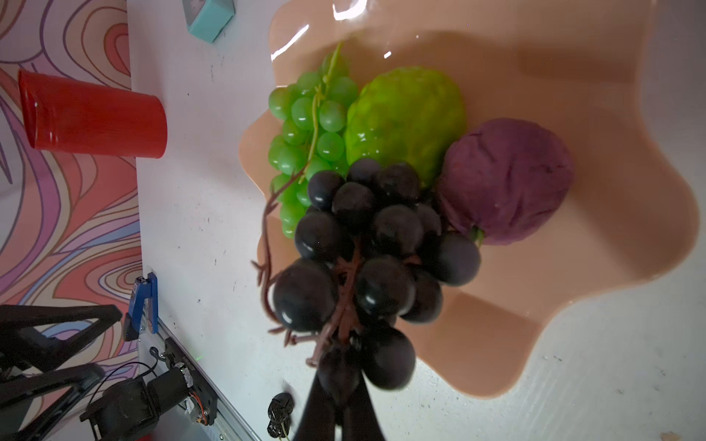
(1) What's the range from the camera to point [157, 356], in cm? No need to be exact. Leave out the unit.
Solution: 55
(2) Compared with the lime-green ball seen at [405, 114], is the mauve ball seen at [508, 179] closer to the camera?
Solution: Yep.
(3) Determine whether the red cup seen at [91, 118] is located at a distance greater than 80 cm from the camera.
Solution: Nope.
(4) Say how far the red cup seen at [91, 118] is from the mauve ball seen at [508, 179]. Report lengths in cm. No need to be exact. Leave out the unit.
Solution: 52
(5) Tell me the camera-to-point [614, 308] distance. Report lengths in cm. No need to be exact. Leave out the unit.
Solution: 14
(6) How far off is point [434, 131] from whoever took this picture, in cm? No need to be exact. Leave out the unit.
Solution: 13
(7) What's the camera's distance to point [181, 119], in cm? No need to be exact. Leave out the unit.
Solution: 40
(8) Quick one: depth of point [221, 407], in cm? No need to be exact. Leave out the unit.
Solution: 46
